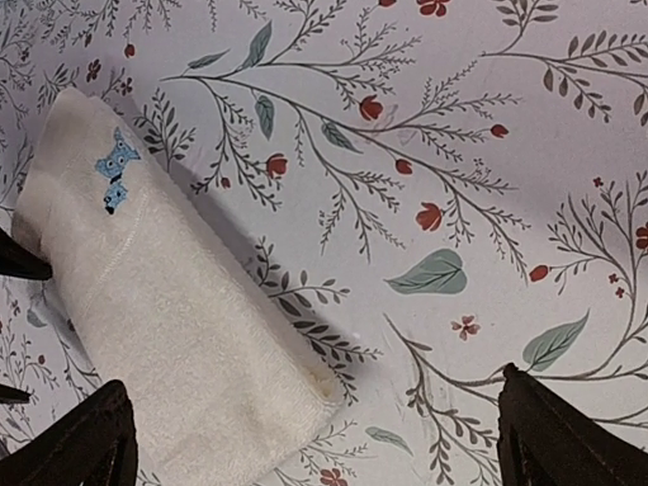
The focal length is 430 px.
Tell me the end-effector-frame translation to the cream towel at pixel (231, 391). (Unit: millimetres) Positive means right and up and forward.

-40, -86, 69

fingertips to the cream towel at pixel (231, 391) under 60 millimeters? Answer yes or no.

No

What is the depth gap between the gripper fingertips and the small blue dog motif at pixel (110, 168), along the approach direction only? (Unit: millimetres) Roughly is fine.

156

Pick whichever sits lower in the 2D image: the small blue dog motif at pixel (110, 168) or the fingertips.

The fingertips

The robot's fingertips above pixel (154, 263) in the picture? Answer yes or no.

No

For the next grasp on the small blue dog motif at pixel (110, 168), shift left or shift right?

left

